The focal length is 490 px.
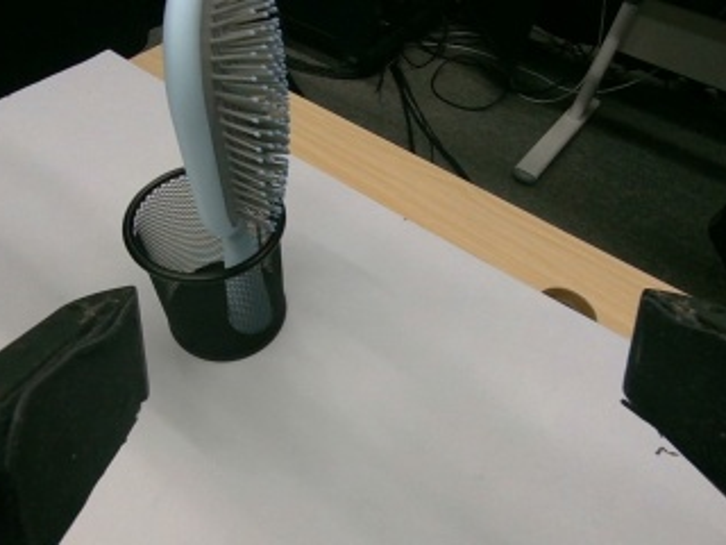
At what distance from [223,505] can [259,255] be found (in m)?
0.143

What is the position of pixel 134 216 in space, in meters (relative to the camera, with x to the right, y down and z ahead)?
(-0.129, -0.031, 0.273)

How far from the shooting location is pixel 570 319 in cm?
37.0

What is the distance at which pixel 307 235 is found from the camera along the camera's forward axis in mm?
400

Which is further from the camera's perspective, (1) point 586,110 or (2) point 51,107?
(1) point 586,110

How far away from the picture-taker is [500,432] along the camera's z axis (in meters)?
0.315

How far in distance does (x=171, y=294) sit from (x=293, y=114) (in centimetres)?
31.8

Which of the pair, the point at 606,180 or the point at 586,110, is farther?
the point at 586,110

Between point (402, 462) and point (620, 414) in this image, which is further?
point (620, 414)

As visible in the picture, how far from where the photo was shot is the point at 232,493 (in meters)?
0.278

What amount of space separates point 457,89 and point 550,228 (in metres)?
1.357

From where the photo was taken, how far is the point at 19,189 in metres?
0.401

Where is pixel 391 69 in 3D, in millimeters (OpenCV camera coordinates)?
(96, -695, 1691)

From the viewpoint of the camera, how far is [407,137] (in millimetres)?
1509

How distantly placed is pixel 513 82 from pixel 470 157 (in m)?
0.449

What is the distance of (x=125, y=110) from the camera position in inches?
18.72

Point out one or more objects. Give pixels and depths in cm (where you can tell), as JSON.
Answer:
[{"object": "pale blue hairbrush", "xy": [225, 126], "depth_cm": 18.4}, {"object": "black mesh cup", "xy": [209, 278]}]

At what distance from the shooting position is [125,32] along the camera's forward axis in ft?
4.543
